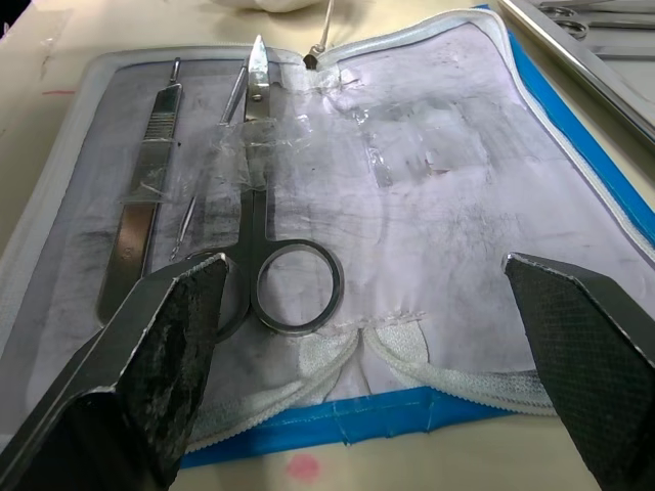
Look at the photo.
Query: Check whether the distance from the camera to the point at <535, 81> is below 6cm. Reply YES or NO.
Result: NO
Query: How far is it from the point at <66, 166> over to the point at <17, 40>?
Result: 12.6cm
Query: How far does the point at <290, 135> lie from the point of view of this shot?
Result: 12.9cm
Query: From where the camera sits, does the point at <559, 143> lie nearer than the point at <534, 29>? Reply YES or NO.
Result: YES
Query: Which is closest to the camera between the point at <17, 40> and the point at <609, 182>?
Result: the point at <609, 182>
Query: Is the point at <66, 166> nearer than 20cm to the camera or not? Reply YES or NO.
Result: YES
